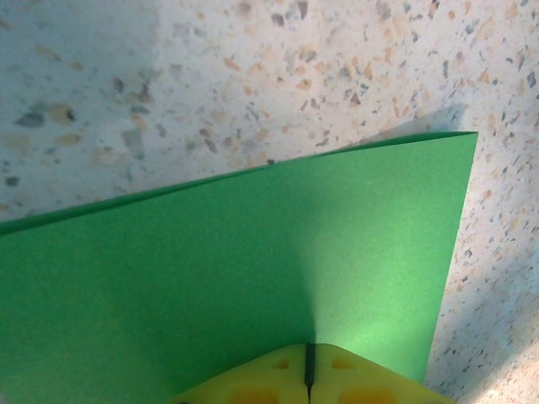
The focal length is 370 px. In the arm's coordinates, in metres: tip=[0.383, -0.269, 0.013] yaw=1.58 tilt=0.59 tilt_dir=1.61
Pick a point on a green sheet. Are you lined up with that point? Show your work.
Green sheet: at (138, 295)
Going straight down, the gripper lands at: (307, 361)
Gap right in the image ≈ -0.035 m
Gap up in the image ≈ 0.035 m
Image right, in the arm's axes = (cos(yaw), sin(yaw)) = (cos(1.58), sin(1.58)) = (-0.009, 1.000)
Image up, in the arm's axes = (-sin(yaw), cos(yaw)) = (-1.000, -0.009)
Move = gap right * image right + gap up * image up = -0.035 * (-0.009, 1.000) + 0.035 * (-1.000, -0.009) = (-0.035, -0.035) m
Target = tip + move = (0.383, -0.269) + (-0.035, -0.035) = (0.348, -0.304) m
Length of the move = sqrt((-0.035)^2 + (-0.035)^2) = 0.049 m
Lined up (within 0.02 m)? 0.049 >= 0.02, so no
